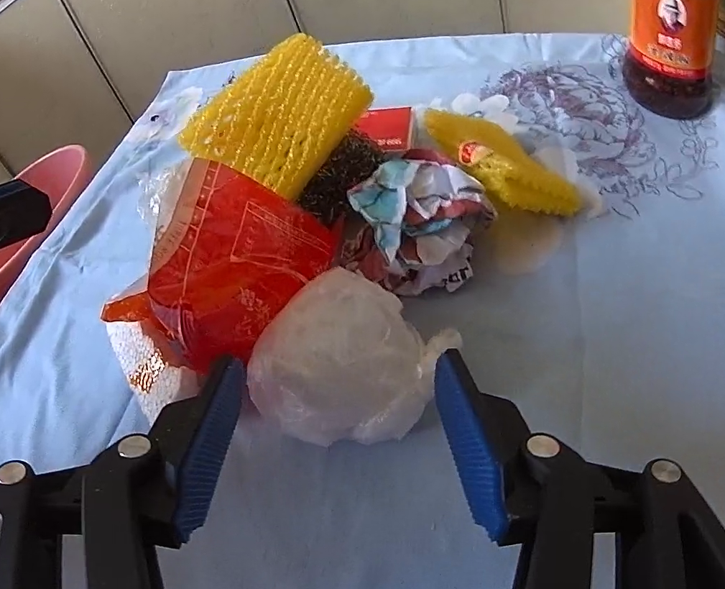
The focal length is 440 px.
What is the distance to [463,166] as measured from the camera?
0.189m

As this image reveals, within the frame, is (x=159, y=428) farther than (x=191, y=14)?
No

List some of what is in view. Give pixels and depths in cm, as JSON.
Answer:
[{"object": "white plastic bag", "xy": [344, 363], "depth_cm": 13.1}]

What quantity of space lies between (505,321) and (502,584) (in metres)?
0.105

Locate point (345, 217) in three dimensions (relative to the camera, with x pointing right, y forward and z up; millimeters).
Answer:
(-8, 195, 34)

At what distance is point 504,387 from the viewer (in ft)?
0.536

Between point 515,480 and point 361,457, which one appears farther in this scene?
point 361,457

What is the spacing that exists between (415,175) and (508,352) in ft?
0.271

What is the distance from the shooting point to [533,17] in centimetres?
72.1

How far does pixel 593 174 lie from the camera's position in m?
0.211

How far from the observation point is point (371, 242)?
0.619 feet

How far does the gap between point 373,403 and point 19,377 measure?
24.4 centimetres

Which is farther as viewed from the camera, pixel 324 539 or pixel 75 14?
pixel 75 14

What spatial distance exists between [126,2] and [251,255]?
2.509 ft

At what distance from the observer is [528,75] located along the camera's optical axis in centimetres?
26.5

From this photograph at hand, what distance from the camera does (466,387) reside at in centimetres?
10.3

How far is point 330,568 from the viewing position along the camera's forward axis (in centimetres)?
13.7

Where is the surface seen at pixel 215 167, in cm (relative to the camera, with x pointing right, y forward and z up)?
(-5.9, 16.5, 5.0)
